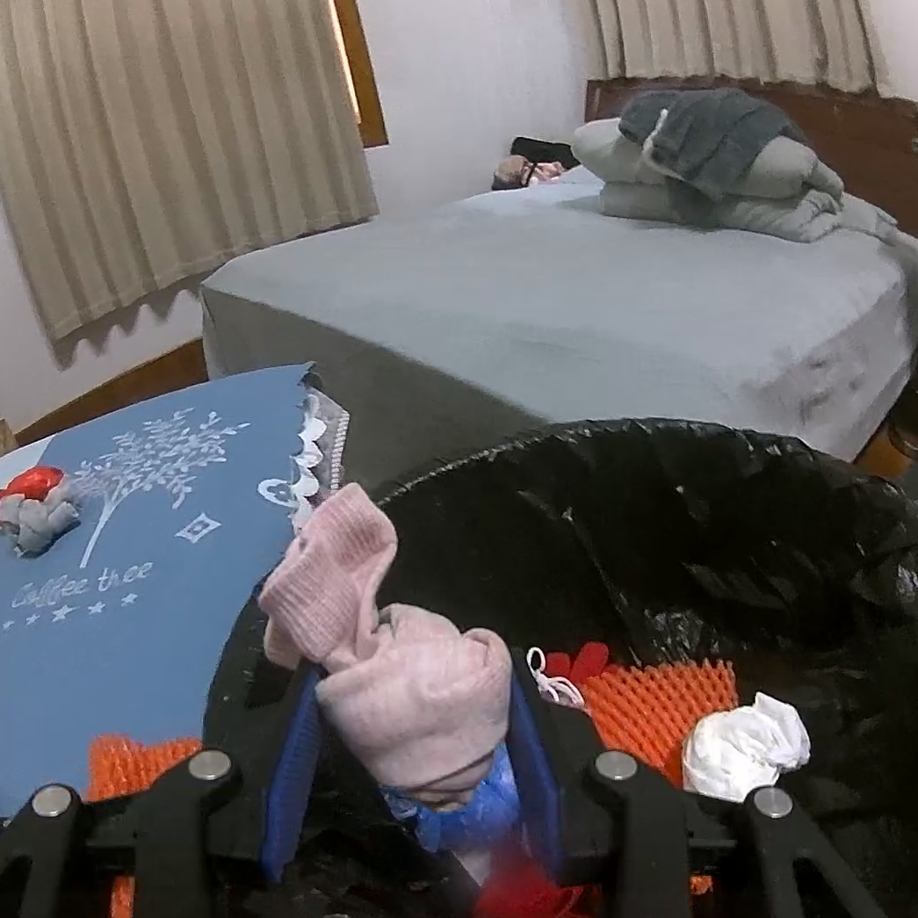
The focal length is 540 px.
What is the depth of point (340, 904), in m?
0.126
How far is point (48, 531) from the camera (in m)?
0.347
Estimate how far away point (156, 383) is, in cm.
204.9
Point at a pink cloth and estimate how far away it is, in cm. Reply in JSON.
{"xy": [413, 693], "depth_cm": 9.8}
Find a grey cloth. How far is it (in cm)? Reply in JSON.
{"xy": [711, 138], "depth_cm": 87.1}
